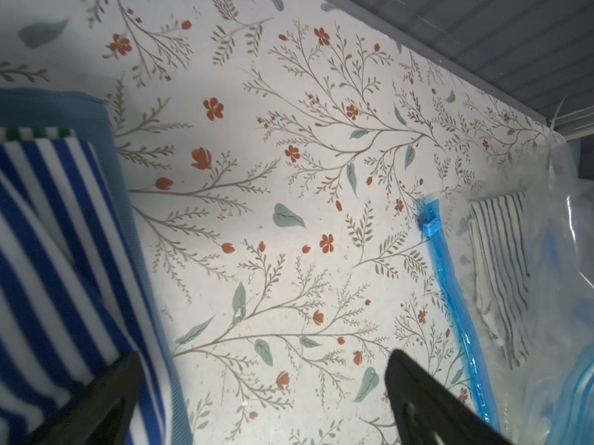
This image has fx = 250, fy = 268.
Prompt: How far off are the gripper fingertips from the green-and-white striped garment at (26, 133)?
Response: The gap is 5.3 in.

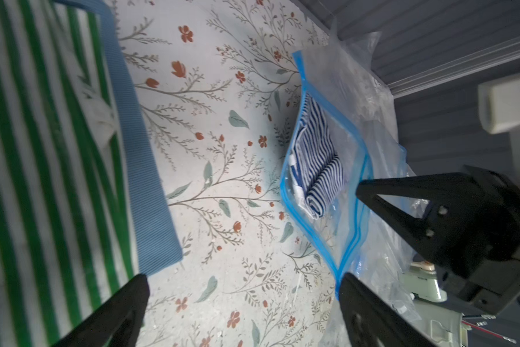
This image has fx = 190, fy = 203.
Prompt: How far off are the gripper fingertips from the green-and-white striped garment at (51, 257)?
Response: The gap is 3.8 in.

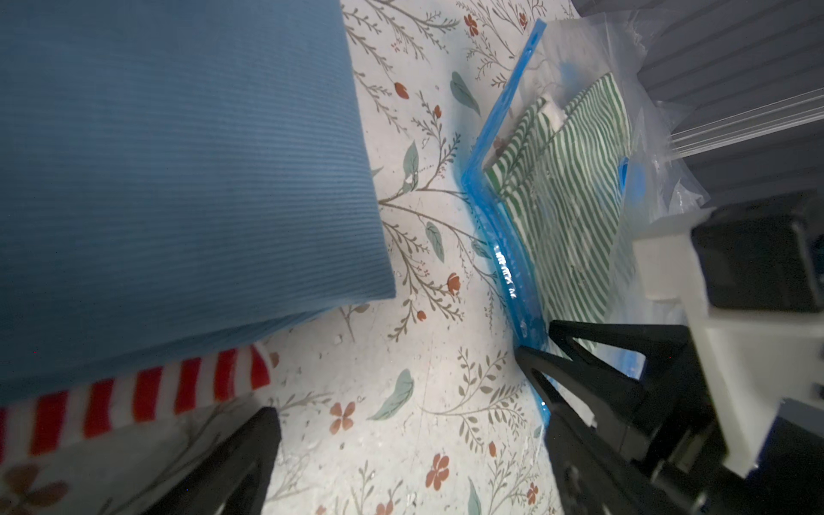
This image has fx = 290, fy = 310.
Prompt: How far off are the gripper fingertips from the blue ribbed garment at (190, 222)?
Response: The gap is 3.2 in.

